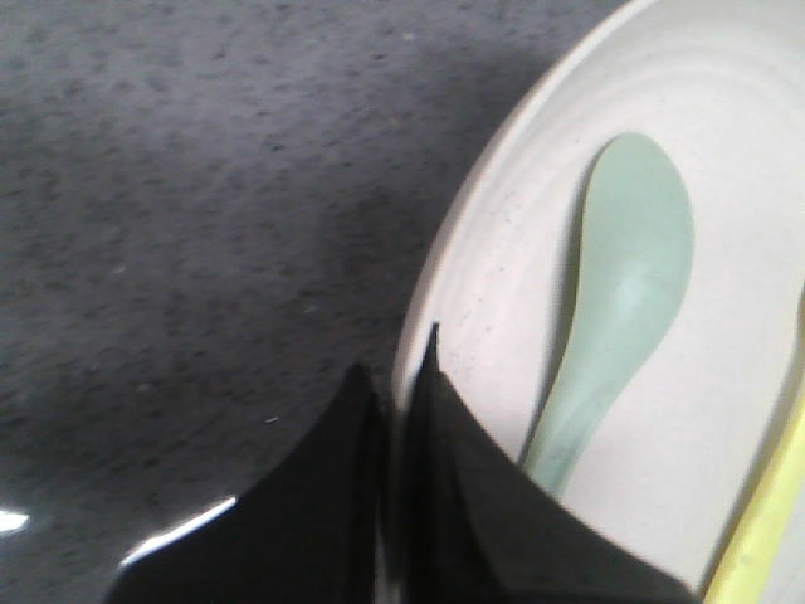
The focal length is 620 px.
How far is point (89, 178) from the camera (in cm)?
18.6
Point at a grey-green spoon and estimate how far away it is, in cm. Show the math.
Position in the image: (635, 214)
Endpoints: (592, 434), (658, 146)
Size in the image = sqrt((658 - 592)**2 + (434 - 146)**2) = 295 px
True size ~ 8.1 cm
Distance from the camera = focal length * true size / size in the image = 620 * 8.1 / 295 = 17.0 cm
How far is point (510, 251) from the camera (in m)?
0.150
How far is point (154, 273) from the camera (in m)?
0.189
